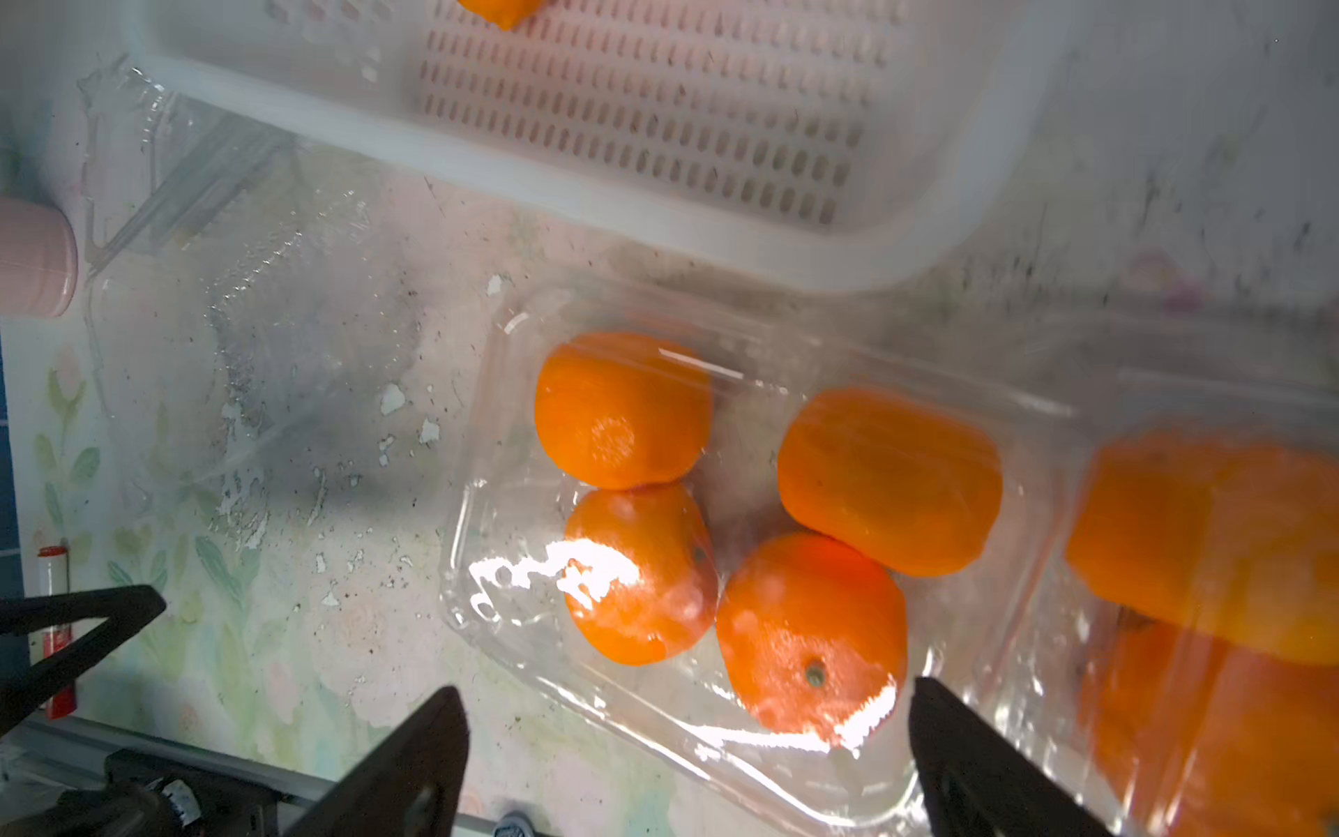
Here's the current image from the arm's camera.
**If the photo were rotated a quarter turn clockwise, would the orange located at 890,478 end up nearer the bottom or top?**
bottom

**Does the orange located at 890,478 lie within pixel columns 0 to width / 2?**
no

